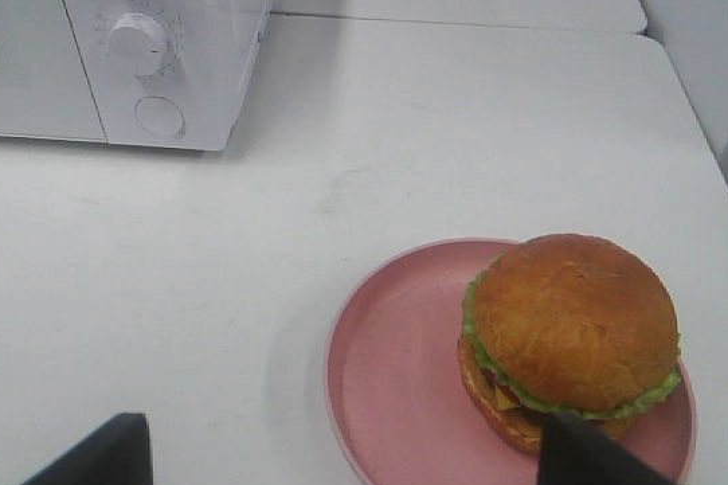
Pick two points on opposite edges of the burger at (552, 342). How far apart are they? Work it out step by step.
True size ≈ 11.5 cm
Edge pixels: (460, 361), (676, 318)
Size in the image = √((676 - 460)² + (361 - 318)²) = 220 px
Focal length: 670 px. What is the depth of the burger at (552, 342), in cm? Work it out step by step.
Distance from the camera = focal length × true size / size in the image = 670 × 11.5 / 220 = 35.0 cm
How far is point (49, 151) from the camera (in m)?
0.55
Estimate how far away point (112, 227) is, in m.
0.49
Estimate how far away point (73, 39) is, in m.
0.46
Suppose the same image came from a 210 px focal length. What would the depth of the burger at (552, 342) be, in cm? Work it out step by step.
Distance from the camera = focal length × true size / size in the image = 210 × 11.5 / 220 = 11.0 cm
